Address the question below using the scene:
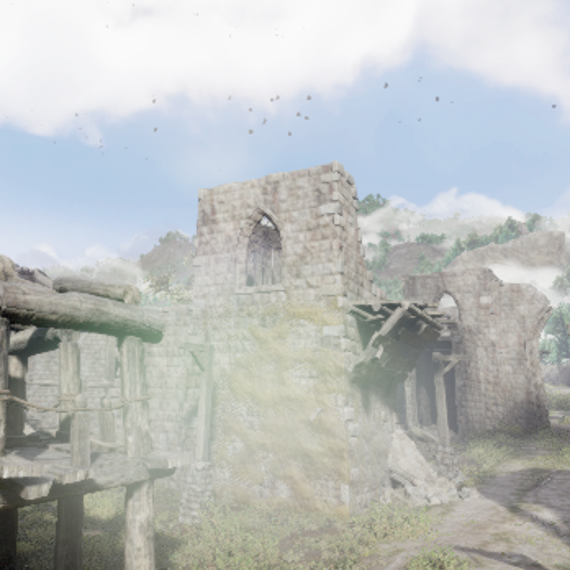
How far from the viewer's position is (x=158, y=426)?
21.4 m

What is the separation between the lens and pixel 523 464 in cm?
2579

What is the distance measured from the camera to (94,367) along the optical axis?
27.9 meters

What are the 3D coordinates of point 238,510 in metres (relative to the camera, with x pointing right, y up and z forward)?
(-1.61, -6.89, 17.42)

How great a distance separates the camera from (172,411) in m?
21.2

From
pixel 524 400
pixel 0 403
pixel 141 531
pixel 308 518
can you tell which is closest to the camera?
pixel 0 403

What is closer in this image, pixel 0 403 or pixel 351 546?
pixel 0 403

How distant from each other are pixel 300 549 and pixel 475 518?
18.7ft

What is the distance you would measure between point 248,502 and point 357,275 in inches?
329

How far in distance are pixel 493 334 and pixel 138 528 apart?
34333 mm

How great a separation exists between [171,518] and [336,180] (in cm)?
1227

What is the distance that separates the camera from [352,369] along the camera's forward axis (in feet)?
56.0

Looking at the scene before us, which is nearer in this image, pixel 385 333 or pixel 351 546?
pixel 351 546

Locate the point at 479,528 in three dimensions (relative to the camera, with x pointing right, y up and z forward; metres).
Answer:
(4.99, -6.32, 15.83)

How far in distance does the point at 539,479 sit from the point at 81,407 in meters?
20.2

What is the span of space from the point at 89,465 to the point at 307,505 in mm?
10850

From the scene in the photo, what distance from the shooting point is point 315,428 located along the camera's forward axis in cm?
1728

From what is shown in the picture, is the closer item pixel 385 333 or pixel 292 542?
pixel 292 542

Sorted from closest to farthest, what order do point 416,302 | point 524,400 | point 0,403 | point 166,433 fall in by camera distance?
1. point 0,403
2. point 416,302
3. point 166,433
4. point 524,400

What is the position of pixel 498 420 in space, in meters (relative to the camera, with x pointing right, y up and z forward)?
(13.41, -8.37, 37.54)

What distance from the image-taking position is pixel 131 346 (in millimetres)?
8600

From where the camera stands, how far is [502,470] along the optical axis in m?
24.2

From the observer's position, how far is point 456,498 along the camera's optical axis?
19102 millimetres
